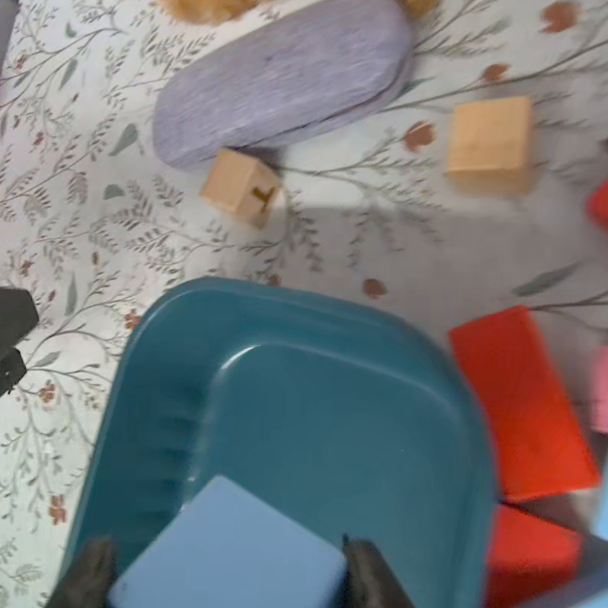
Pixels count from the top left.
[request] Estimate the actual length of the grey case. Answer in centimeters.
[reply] 15.5 cm
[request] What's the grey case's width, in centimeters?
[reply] 6.2 cm
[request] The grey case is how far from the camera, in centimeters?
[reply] 25.6 cm
